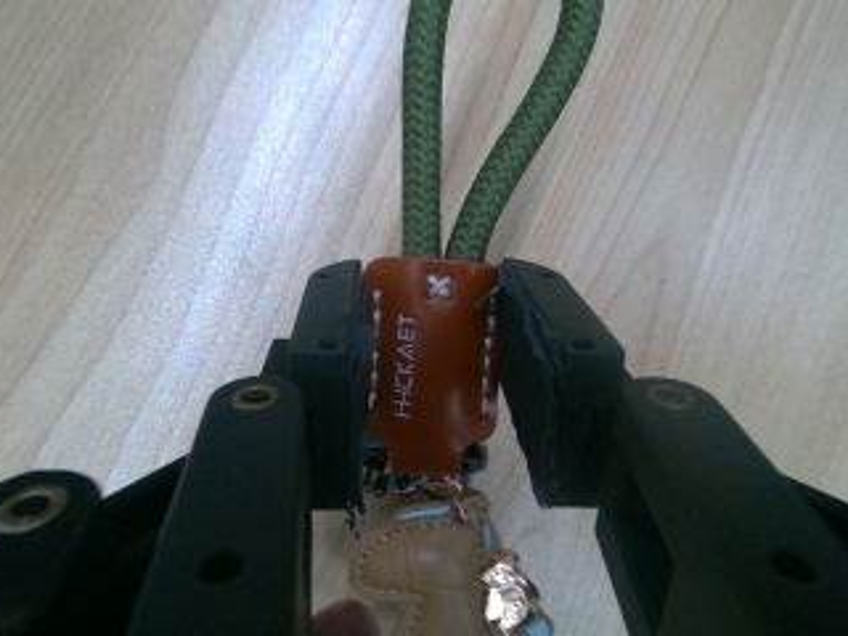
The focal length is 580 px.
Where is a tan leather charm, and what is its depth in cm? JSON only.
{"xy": [425, 555], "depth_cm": 9.3}
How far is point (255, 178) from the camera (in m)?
0.144
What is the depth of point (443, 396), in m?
0.095
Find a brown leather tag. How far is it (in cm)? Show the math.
Location: (430, 300)
Edges: (430, 261), (430, 473)
Size in the image = 473 − 261 = 212 px
Physical size ≈ 3.5 cm
Depth = focal length × physical size / size in the image = 580 × 3.5 / 212 = 9.6 cm
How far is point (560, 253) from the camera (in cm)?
15.0
